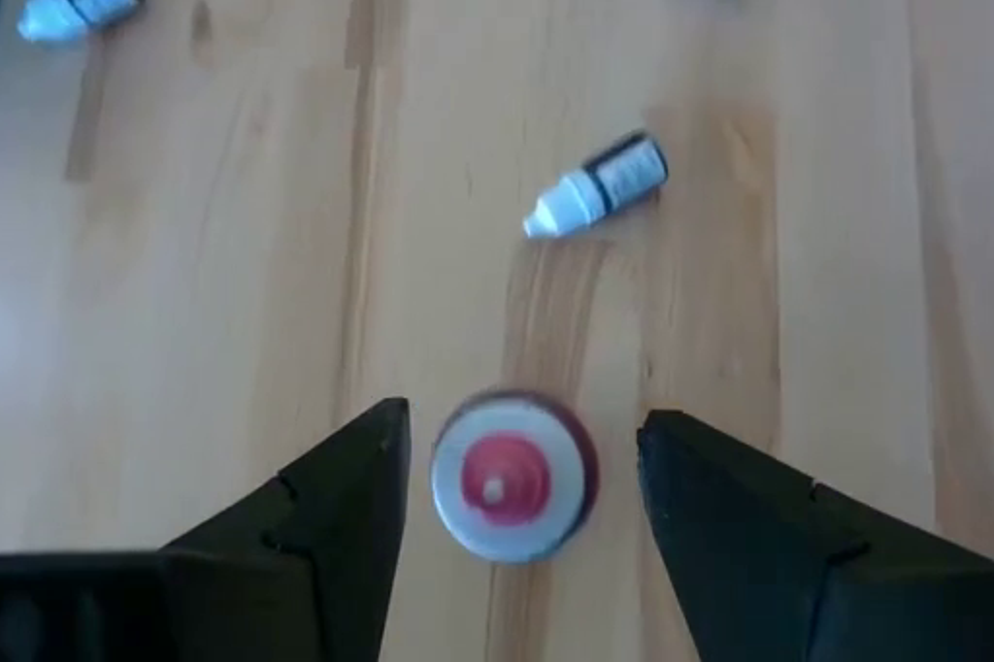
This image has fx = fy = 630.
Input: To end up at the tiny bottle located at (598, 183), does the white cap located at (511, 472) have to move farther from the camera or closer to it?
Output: farther
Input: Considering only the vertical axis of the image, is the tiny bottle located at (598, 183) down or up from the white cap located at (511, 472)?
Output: up
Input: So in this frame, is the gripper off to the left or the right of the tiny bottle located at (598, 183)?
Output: left
